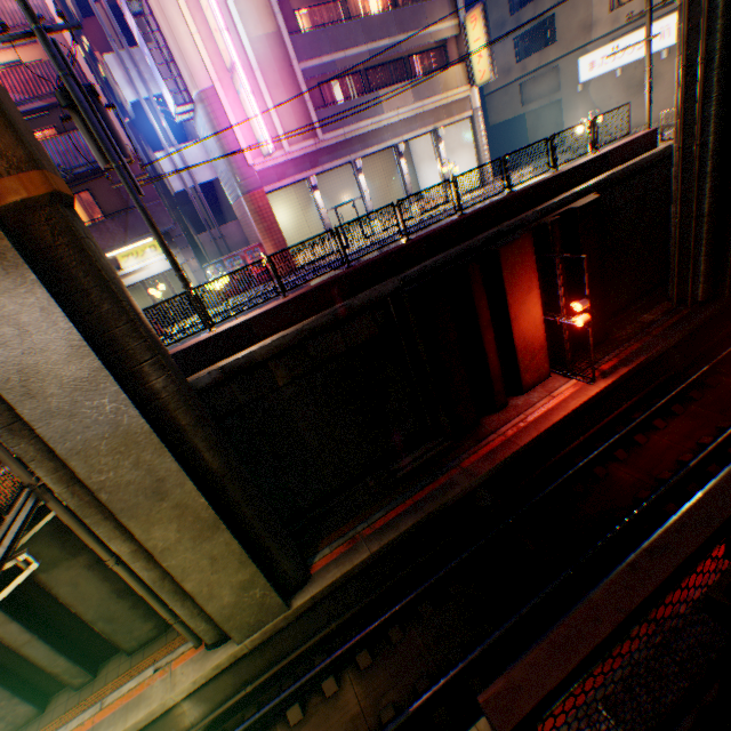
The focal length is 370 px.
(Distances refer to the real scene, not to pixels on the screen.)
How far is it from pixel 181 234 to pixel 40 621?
51.3 feet

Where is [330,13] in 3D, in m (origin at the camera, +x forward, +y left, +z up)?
(19.23, 1.83, 18.54)

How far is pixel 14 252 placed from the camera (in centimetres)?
571

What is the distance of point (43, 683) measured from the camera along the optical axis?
10078 mm

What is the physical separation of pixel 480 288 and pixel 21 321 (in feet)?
37.5

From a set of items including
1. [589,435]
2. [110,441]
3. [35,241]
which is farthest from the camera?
[589,435]

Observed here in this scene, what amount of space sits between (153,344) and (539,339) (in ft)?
42.3

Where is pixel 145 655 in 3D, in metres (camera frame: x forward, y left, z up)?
(10.38, 6.25, -8.23)

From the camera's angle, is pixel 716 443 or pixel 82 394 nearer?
pixel 82 394

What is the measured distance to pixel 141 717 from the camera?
29.7 feet

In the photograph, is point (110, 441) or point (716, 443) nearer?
point (110, 441)

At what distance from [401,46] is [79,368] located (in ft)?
74.6

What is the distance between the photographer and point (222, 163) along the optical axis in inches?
757

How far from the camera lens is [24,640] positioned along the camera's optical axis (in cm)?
919

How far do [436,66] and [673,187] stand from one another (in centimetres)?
1577

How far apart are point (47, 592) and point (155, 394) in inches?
269

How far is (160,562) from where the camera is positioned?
28.1 feet

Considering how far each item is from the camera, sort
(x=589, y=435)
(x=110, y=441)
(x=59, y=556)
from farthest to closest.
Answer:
(x=589, y=435)
(x=59, y=556)
(x=110, y=441)

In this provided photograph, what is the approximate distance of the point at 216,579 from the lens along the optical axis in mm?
8898

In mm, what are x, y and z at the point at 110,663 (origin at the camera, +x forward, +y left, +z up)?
(10539, 7361, -8579)

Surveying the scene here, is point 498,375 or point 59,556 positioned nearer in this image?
point 59,556

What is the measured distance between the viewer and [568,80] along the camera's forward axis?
86.8 feet

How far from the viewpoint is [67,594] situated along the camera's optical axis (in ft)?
30.6
